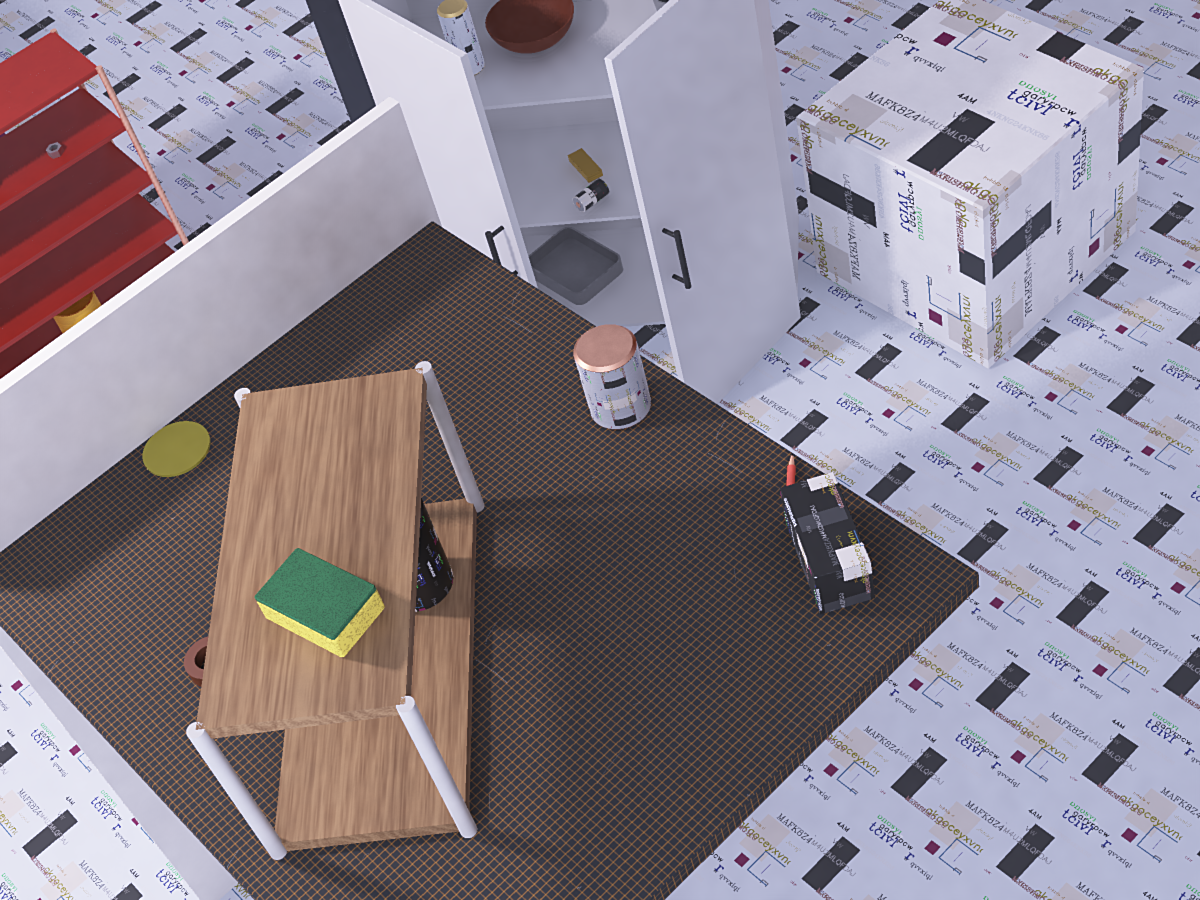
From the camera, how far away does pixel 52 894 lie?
9.537 ft

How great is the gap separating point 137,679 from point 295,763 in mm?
250

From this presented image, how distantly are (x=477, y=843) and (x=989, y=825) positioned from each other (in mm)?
1120

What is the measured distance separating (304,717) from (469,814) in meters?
0.233

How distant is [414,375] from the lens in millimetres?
1916

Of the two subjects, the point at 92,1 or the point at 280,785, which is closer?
the point at 280,785

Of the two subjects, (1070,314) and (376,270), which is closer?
(376,270)

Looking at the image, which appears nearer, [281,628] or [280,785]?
[281,628]

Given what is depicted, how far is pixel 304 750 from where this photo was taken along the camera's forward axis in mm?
1911

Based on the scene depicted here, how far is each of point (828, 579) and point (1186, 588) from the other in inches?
48.05

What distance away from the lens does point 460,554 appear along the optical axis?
80.34 inches

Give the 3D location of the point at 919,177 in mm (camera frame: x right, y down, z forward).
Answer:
(532, -454, 3021)

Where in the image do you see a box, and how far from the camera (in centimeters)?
(827, 543), 189.4 centimeters

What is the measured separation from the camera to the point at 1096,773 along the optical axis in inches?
106.43

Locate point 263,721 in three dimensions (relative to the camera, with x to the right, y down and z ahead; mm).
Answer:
(-310, 250, 1668)

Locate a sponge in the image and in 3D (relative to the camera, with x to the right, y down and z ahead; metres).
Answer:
(320, 602), at (-0.262, 0.143, 1.699)

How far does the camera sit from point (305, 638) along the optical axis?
1718 mm

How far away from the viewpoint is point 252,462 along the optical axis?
1.880 metres

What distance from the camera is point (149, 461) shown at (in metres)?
2.244
